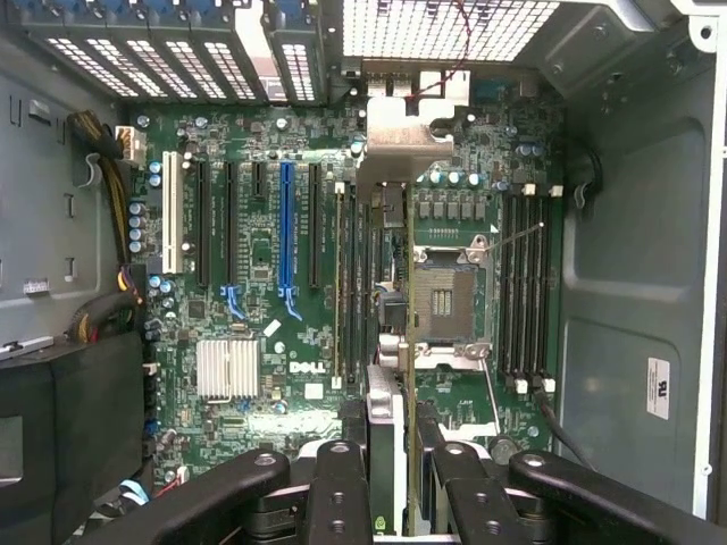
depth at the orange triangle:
no orange triangle in view
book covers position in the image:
book covers not visible
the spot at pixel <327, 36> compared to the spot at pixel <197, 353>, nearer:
the spot at pixel <327, 36>
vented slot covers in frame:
yes
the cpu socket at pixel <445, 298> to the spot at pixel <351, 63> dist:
7.0 inches
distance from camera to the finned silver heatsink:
12.9 inches
